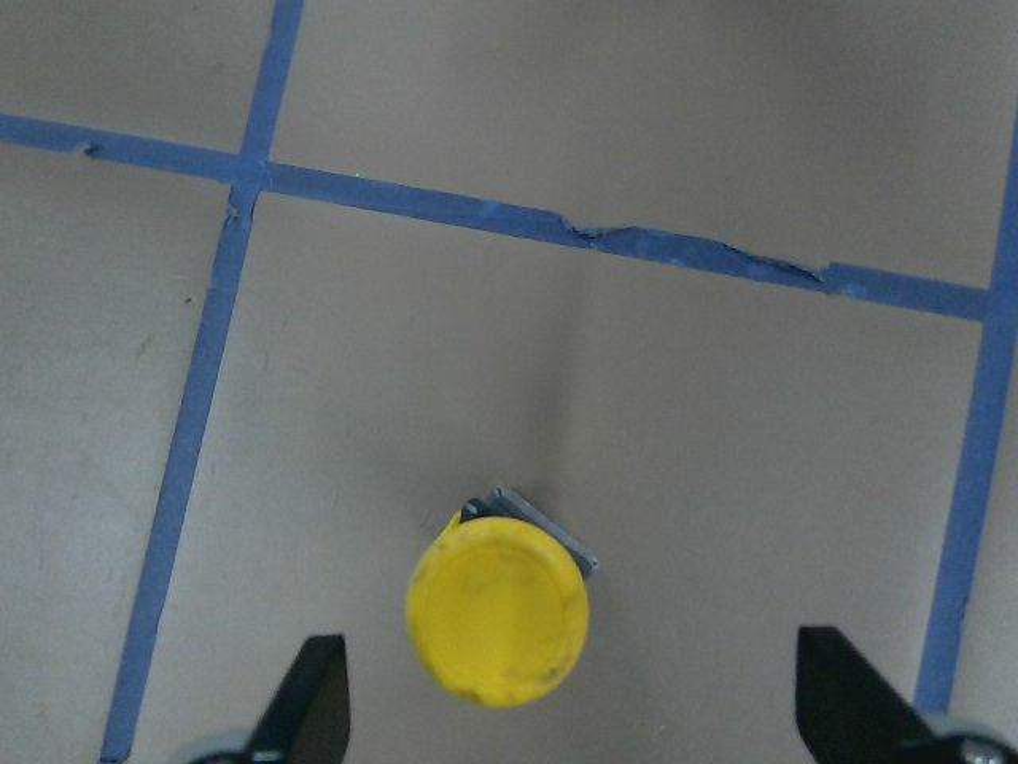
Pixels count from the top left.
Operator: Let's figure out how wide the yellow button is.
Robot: 0.042 m.
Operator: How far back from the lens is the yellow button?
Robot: 0.167 m.
